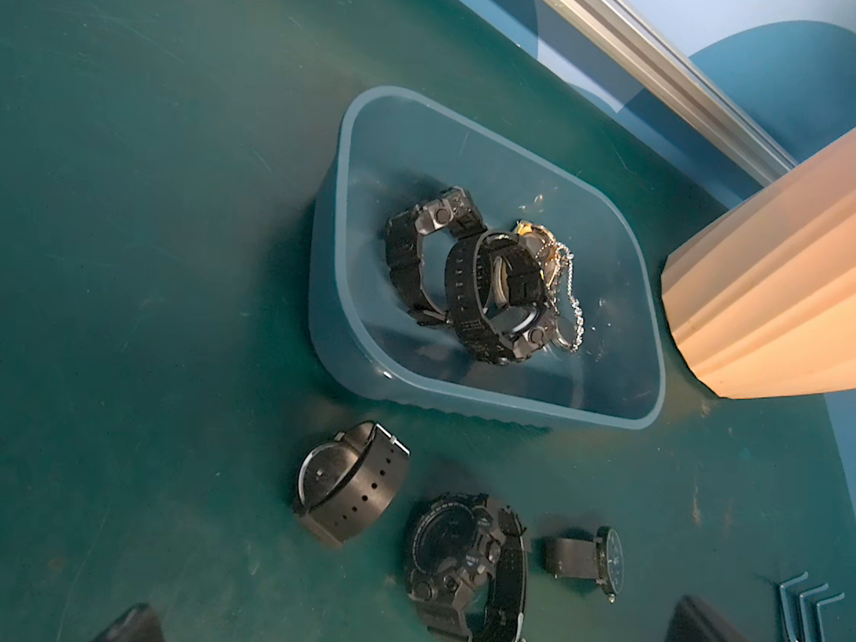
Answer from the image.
(1) Under the convention that brightness falls off with distance from the lens in a depth image, which object shows up more brightly, the peach flowerpot at (797, 280) or the loose black watches at (456, 562)?
Options: the peach flowerpot | the loose black watches
Solution: the loose black watches
(2) To make 'the peach flowerpot at (797, 280) is ___ the camera than the loose black watches at (456, 562)' false, which would you put in the blank, farther from or closer to?
Options: closer to | farther from
Solution: closer to
(3) If a detector's box for the peach flowerpot at (797, 280) landed squarely on the loose black watches at (456, 562), is the box displaced to the left or right of where it belongs?
Options: right | left
Solution: left
(4) Suppose the peach flowerpot at (797, 280) is dragged straight away from the loose black watches at (456, 562). Which way does it move in the camera's view, left or right?
Options: right | left
Solution: right
